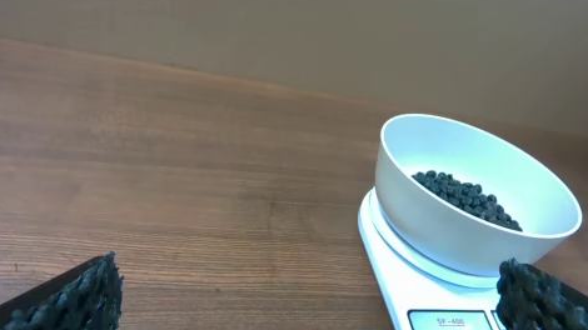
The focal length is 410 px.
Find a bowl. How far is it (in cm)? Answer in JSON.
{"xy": [430, 143], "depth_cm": 40.6}
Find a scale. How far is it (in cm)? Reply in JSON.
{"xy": [441, 300], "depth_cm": 30.4}
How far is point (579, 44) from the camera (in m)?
0.681
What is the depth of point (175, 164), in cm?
39.6
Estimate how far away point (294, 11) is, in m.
0.574
